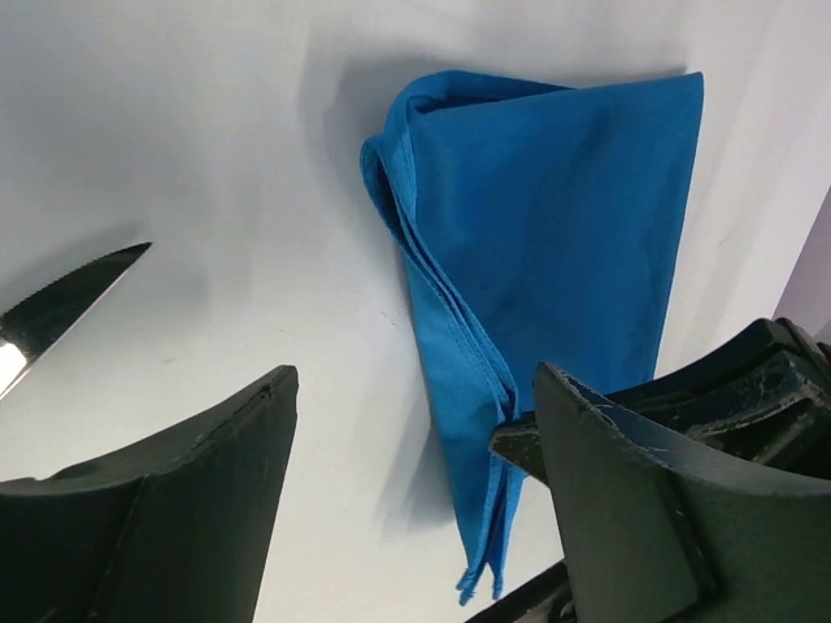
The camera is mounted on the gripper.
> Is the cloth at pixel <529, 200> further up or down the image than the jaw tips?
up
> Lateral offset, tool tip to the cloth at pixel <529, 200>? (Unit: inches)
right by 2.2 in
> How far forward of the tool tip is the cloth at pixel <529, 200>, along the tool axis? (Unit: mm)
111 mm
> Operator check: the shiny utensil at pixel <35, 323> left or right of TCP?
left
